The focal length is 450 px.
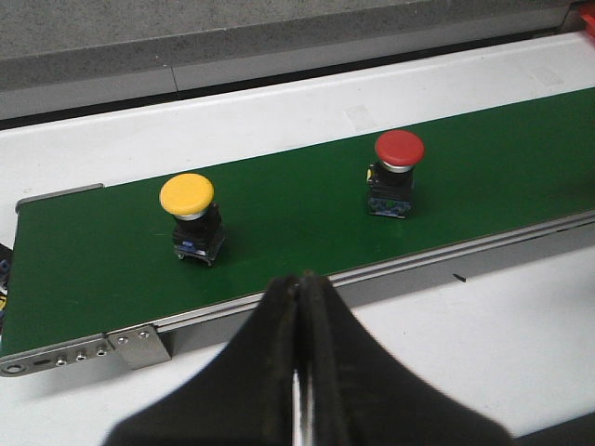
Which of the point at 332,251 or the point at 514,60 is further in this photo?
the point at 514,60

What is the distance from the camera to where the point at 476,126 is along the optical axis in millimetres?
475

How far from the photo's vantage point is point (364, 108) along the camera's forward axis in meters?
0.605

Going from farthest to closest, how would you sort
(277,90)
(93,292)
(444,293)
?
(277,90) → (444,293) → (93,292)

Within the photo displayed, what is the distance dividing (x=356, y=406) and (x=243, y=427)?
0.016m

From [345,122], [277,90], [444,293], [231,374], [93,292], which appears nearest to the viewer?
[231,374]

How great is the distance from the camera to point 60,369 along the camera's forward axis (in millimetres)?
394

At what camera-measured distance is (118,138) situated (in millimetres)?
569

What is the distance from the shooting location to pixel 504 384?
0.384 metres

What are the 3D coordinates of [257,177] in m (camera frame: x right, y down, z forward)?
(-0.039, -0.024, 0.437)

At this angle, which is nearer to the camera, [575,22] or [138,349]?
[138,349]

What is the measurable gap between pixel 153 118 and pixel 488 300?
0.448 m

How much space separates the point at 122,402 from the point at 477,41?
65.6 centimetres

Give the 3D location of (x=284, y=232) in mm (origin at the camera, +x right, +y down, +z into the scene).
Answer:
(-12, 26, 397)

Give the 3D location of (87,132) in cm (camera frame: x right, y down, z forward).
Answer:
(-26.4, -8.8, 57.7)

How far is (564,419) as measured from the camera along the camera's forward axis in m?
0.367

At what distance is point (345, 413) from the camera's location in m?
0.064

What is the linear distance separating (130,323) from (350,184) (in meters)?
0.223

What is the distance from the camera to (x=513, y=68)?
65.5 centimetres

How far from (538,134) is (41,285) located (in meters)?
0.479

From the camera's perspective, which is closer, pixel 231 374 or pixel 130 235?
pixel 231 374

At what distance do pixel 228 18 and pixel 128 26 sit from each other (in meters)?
0.120

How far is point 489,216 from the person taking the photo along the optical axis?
1.326ft
